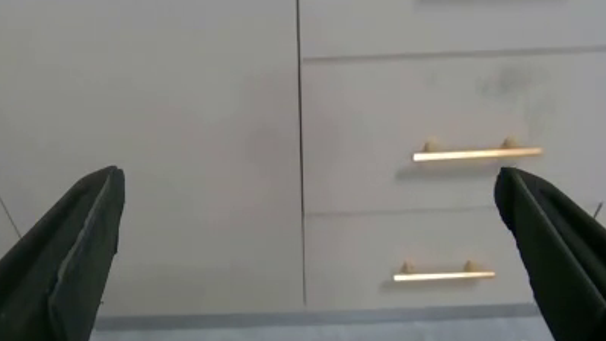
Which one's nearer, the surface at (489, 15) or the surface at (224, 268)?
The surface at (489, 15).
